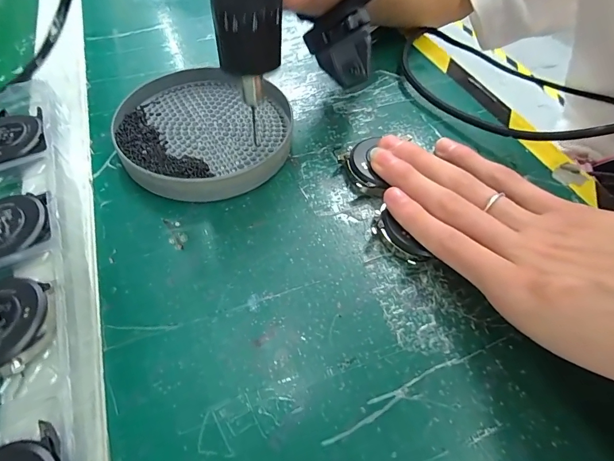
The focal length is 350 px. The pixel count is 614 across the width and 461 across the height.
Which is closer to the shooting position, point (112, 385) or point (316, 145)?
point (112, 385)

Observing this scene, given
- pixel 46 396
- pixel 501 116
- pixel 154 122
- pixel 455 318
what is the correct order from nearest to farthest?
1. pixel 46 396
2. pixel 455 318
3. pixel 154 122
4. pixel 501 116

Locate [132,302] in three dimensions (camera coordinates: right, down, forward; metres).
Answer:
(-0.087, 0.035, 0.167)

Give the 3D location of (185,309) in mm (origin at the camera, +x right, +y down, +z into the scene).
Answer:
(-60, 39, 167)

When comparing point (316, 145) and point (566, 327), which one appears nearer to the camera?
point (566, 327)

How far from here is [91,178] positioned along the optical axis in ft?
0.692

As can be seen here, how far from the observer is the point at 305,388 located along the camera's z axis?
0.501 ft

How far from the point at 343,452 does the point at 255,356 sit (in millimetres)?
51

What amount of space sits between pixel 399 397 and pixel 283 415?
0.050 m

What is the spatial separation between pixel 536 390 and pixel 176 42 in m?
0.354

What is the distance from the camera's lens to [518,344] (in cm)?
17.2

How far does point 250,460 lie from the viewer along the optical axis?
0.443 ft

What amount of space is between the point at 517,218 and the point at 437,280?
0.155 ft

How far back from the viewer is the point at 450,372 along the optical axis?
0.533 feet

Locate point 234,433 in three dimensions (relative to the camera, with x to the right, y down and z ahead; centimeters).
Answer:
(-3.0, 8.2, 14.0)

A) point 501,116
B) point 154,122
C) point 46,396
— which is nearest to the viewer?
point 46,396

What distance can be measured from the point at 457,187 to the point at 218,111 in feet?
0.529

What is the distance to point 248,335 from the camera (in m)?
0.162

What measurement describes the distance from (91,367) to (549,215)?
0.734ft

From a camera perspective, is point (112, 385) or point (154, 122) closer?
point (112, 385)

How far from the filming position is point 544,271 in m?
0.152

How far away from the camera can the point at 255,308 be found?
0.561ft

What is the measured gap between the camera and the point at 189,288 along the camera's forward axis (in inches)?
6.87
